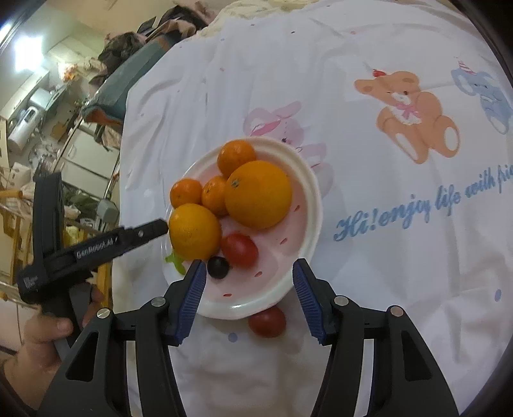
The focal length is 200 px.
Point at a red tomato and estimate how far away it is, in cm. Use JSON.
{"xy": [239, 249], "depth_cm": 17.8}
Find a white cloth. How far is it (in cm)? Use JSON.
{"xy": [280, 77], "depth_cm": 24.5}
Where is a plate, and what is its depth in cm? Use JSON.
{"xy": [246, 291], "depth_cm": 17.7}
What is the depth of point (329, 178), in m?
0.168
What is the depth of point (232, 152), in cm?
19.4
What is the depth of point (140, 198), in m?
0.305
